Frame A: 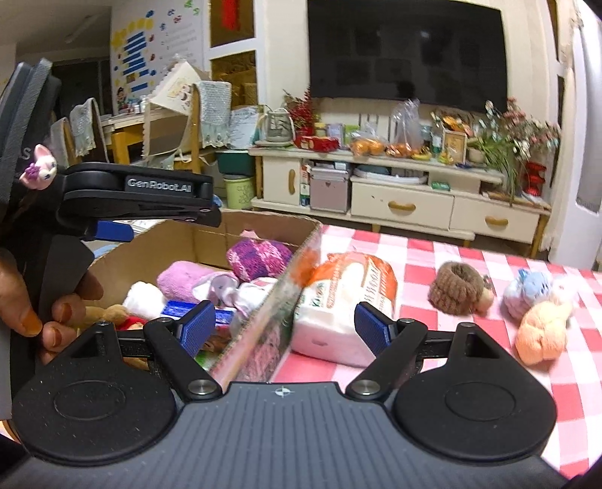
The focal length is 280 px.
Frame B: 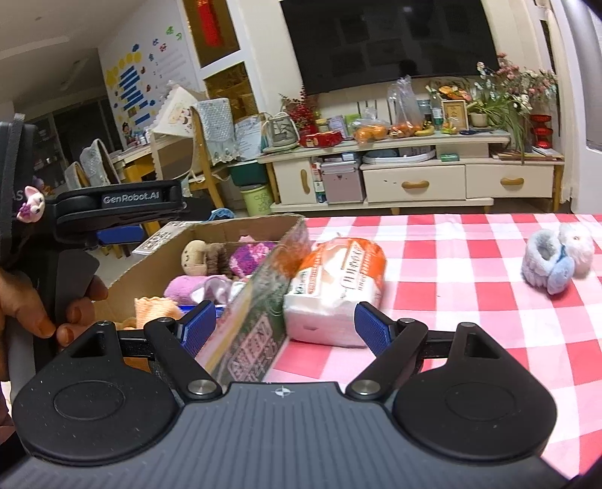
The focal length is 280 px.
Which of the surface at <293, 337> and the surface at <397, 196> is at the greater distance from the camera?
The surface at <397, 196>
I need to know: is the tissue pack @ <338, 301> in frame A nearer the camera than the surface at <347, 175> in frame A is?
Yep
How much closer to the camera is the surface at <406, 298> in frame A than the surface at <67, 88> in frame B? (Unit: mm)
2143 mm
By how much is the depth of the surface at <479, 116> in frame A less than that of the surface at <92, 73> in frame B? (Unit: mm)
1361 mm
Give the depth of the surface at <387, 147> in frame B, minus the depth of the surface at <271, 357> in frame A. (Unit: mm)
1003 mm
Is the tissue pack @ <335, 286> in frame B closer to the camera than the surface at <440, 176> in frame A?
Yep
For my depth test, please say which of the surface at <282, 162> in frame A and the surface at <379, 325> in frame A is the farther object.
The surface at <282, 162> in frame A
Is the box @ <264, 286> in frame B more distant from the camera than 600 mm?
Nope
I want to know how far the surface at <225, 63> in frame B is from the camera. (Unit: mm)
~1644 mm
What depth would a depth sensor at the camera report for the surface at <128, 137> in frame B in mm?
~2393 mm
